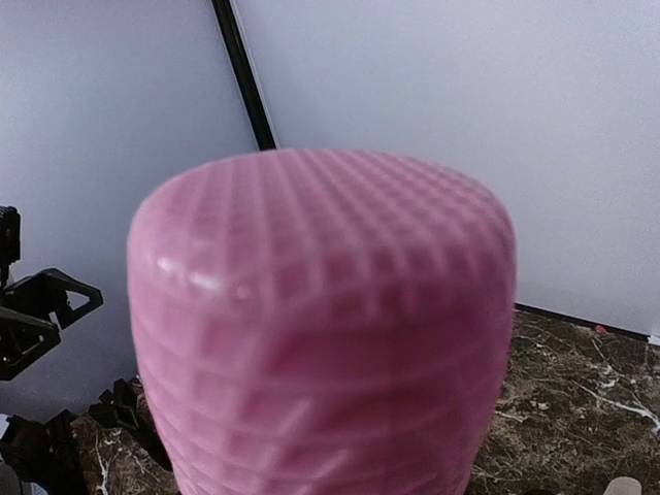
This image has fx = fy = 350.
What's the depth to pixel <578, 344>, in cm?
Depth: 41.9 cm.
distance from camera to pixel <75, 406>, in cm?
I'd say 59.1 cm.
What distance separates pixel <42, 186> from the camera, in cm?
Roughly 51.2 cm.
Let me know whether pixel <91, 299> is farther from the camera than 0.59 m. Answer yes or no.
no
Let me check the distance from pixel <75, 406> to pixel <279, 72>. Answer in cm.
Around 85.7 cm.
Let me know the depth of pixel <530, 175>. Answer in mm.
Pixel <530, 175> sits about 443 mm away.
